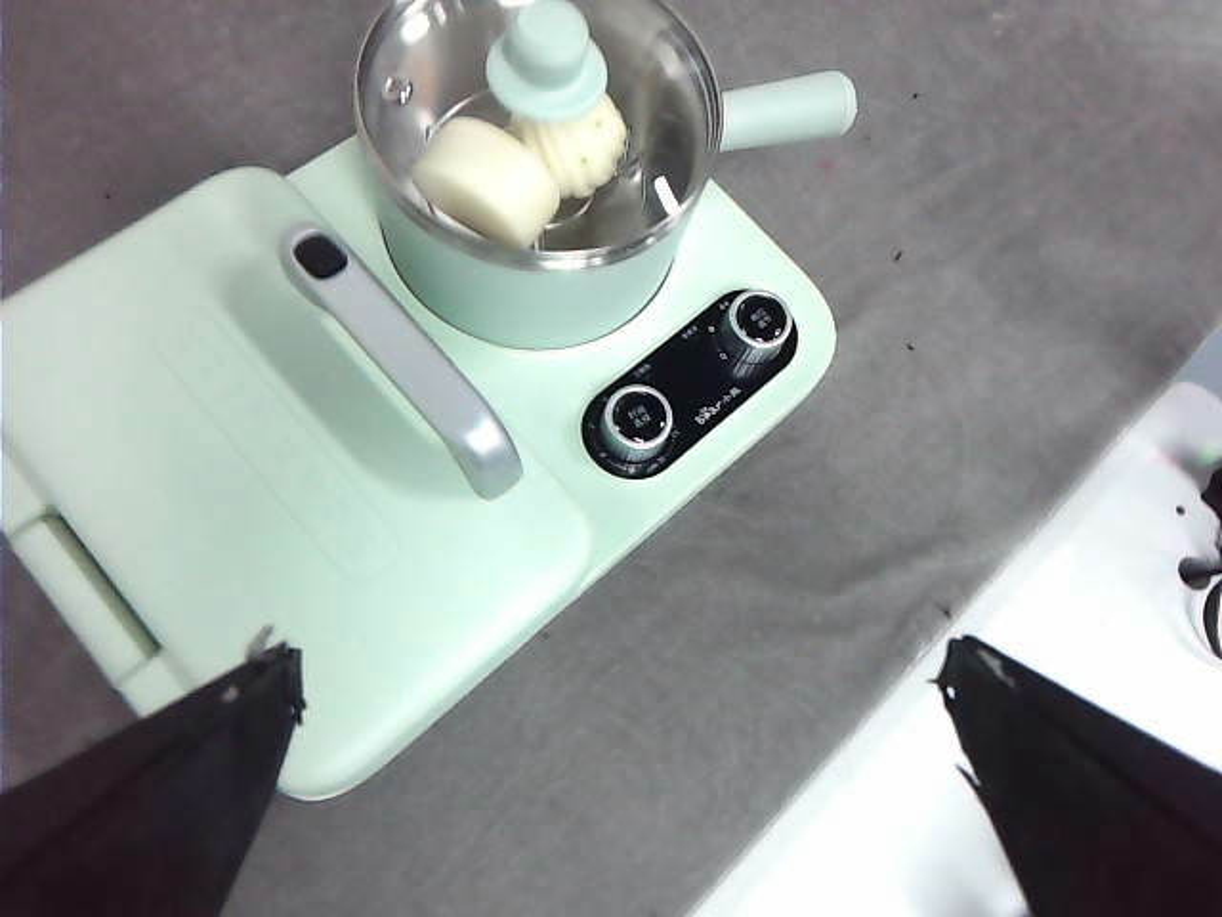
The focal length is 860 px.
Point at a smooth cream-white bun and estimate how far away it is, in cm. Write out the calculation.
Location: (489, 180)
Opposite edges: (426, 145), (552, 217)
Apparent size = √((552 − 426)² + (217 − 145)²) = 145 px
True size ≈ 6.1 cm
Distance from the camera = focal length × true size ÷ apparent size = 860 × 6.1 ÷ 145 = 36.2 cm
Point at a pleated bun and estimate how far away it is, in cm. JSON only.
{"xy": [573, 138], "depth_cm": 37.3}
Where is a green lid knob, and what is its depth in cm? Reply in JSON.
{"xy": [547, 62], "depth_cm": 33.8}
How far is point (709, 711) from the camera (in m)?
0.446
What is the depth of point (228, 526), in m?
0.356
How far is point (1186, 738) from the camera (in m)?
0.472
